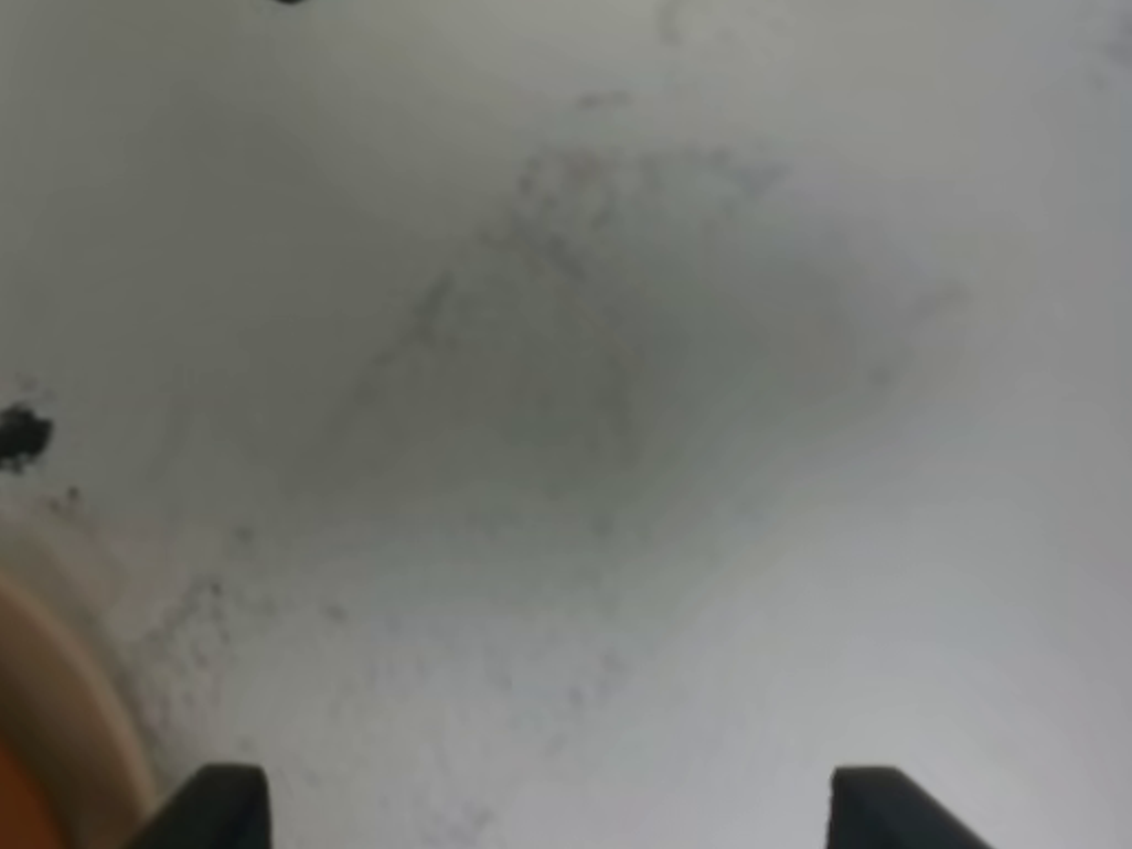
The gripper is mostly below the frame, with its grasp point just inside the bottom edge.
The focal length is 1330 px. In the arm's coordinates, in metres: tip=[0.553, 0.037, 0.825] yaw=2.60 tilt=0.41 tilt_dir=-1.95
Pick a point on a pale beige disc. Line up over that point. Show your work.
Pale beige disc: pixel (82, 664)
Going straight down, the gripper lands at: (580, 677)
Error right in the image ≈ -0.079 m
Error up in the image ≈ 0.003 m
Image right, in the arm's axes = (cos(yaw), sin(yaw)) = (cos(2.60), sin(2.60)) = (-0.857, 0.516)
Image up, in the arm's axes = (-sin(yaw), cos(yaw)) = (-0.516, -0.857)
Move = error right × image right + error up × image up = -0.079 × (-0.857, 0.516) + 0.003 × (-0.516, -0.857) = (0.066, -0.043) m
Goal = tip + move = (0.553, 0.037) + (0.066, -0.043) = (0.619, -0.006) m
Length of the move = √(0.066² + (-0.043)²) = 0.079 m
Lined up to begin with (within 0.02 m)? 0.079 ≥ 0.02, so no
